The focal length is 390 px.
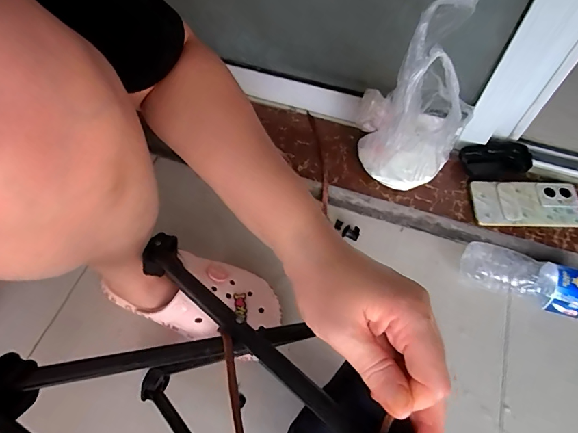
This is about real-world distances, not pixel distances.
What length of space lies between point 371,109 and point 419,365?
39.4cm

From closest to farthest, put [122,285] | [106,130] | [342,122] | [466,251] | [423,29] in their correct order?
[106,130]
[423,29]
[122,285]
[466,251]
[342,122]

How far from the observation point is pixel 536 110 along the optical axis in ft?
1.757

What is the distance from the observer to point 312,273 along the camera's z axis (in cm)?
24.5

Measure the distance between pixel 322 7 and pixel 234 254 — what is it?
14.40 inches

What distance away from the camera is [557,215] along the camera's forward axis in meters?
0.552

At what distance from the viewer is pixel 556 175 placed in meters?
0.596

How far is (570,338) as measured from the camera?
504 mm

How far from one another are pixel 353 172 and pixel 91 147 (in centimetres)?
47.9

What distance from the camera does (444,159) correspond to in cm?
56.8

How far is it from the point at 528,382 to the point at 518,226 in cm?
20.9

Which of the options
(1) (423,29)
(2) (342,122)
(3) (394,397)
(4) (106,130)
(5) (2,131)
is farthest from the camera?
(2) (342,122)

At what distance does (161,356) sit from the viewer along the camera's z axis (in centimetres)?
30.2

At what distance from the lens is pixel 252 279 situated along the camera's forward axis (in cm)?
55.5

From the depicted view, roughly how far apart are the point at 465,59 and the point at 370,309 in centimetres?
42.6

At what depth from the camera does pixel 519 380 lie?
49.5 centimetres

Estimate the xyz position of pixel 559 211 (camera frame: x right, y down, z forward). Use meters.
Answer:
(0.406, -0.008, 0.555)

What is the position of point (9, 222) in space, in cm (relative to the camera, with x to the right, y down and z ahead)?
(-11.9, 0.2, 17.6)

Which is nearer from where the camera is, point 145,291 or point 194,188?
point 145,291

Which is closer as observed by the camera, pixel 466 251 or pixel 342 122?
pixel 466 251

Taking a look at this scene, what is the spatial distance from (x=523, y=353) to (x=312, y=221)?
41.8cm

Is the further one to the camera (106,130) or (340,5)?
(340,5)

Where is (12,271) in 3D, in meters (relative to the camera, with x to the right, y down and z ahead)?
(-0.153, 0.030, 0.229)
